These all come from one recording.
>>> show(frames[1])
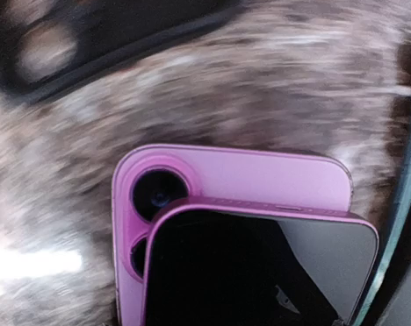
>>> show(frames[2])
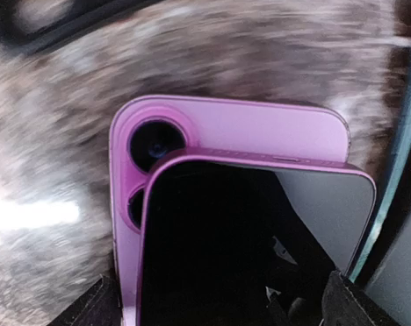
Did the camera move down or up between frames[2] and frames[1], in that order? Up
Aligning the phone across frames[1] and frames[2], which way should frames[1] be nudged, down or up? Up
